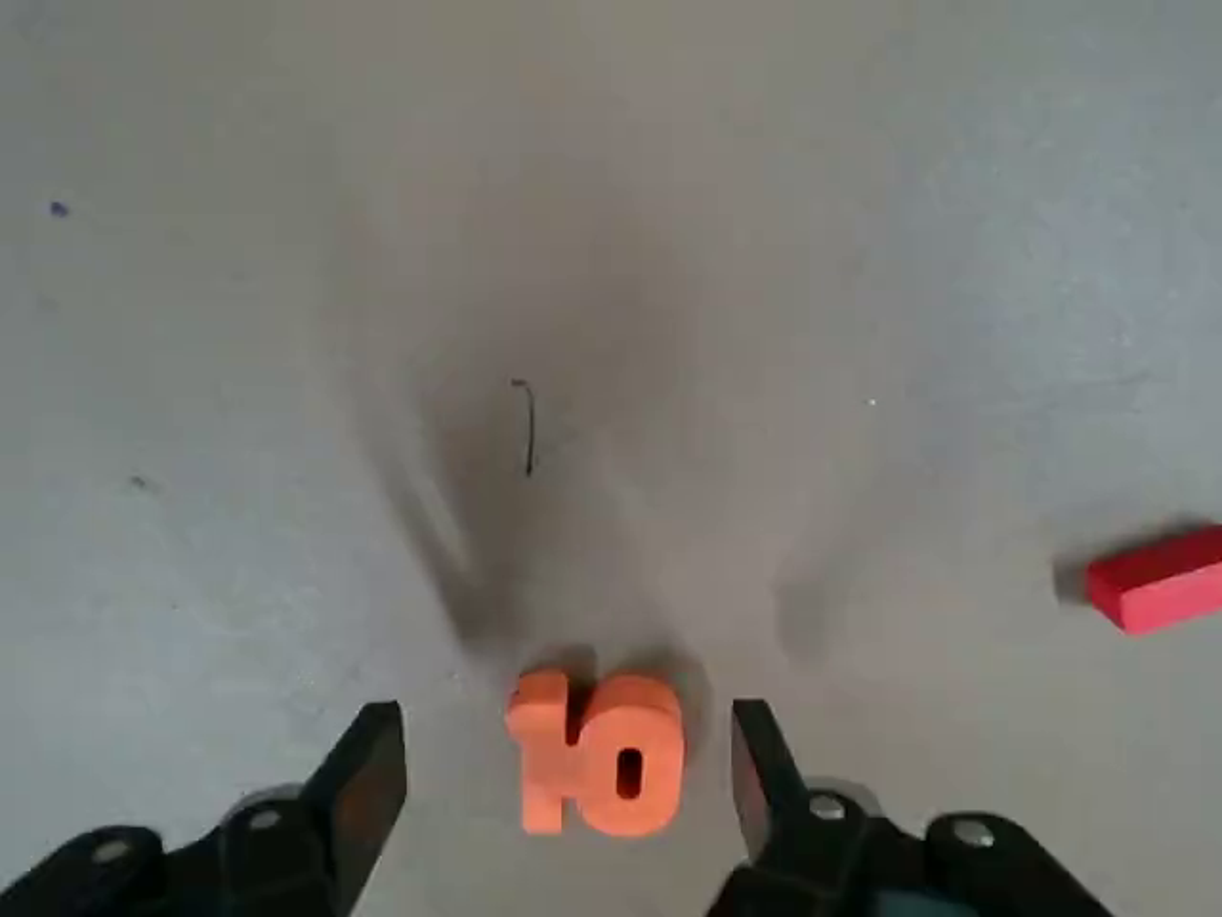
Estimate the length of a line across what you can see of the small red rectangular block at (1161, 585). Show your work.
Physical size ≈ 1.7 cm
Opposite edges: (1149, 544), (1173, 623)
Apparent size = √((1173 - 1149)² + (623 - 544)²) = 83 px
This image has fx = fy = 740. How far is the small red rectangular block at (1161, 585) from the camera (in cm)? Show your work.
Distance from the camera = focal length · physical size / apparent size = 740 · 1.7 / 83 = 15.2 cm
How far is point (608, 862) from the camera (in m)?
0.190
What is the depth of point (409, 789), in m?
0.183
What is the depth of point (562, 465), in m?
0.156
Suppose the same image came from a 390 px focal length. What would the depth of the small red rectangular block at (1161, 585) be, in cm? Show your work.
Distance from the camera = focal length · physical size / apparent size = 390 · 1.7 / 83 = 8.0 cm
